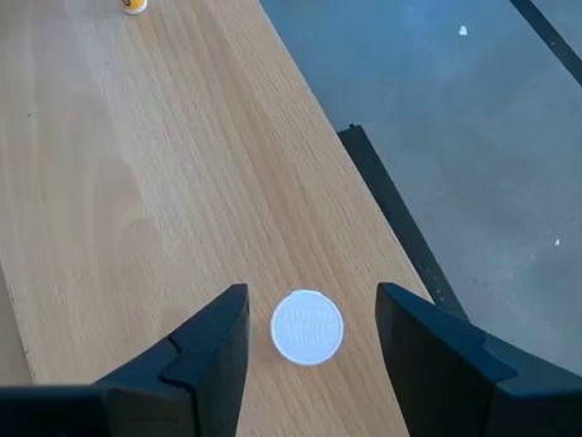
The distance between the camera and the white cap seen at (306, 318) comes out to 0.15m.
